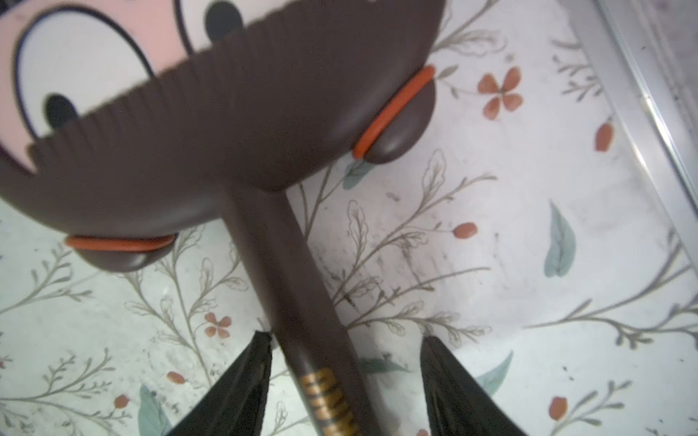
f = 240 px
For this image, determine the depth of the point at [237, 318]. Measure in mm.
approximately 97 mm

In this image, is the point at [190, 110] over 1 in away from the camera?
yes

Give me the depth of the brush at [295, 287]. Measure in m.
approximately 0.07 m

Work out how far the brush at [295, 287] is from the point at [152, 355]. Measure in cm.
approximately 8 cm

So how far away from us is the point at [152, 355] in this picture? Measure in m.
approximately 0.10 m

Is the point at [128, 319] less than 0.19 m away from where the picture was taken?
yes

